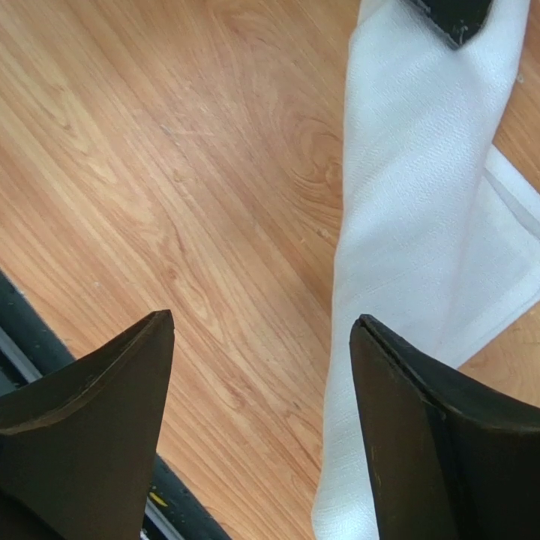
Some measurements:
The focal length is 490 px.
The separation between the fingertips and the napkin at (430, 224) measures 94 millimetres.
